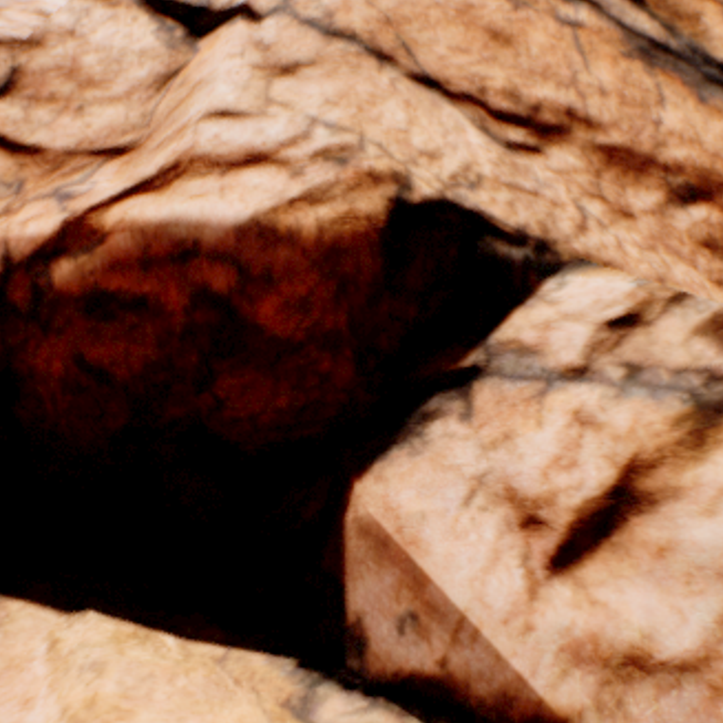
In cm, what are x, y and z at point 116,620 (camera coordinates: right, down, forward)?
(-172, 182, 459)

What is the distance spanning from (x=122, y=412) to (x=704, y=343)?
12.9 feet

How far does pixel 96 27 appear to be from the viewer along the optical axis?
7037 millimetres

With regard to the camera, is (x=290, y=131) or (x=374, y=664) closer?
(x=374, y=664)

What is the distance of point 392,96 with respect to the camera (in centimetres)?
610

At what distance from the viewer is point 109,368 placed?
4.99 metres

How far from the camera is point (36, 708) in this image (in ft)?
11.9

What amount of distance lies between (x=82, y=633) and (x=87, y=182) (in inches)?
135

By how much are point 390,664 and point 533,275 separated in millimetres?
3002

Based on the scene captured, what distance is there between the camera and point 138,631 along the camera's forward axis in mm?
4486

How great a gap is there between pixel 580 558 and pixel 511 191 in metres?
3.13

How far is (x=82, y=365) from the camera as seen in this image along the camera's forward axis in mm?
5026

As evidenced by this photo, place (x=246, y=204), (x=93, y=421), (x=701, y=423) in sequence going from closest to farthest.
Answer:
(x=701, y=423)
(x=246, y=204)
(x=93, y=421)

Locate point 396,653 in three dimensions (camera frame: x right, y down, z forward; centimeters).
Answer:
(21, 179, 416)

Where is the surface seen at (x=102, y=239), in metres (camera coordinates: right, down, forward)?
(-1.83, -0.83, 4.95)

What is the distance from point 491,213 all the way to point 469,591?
2914 millimetres

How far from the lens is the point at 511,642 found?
3.65 m

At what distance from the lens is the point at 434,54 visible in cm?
686

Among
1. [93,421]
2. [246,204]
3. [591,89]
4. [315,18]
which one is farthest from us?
[591,89]

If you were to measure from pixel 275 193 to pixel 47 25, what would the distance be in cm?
369

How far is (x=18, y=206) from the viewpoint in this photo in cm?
546

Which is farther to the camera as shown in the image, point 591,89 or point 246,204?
point 591,89

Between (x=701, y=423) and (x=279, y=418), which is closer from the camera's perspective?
(x=701, y=423)
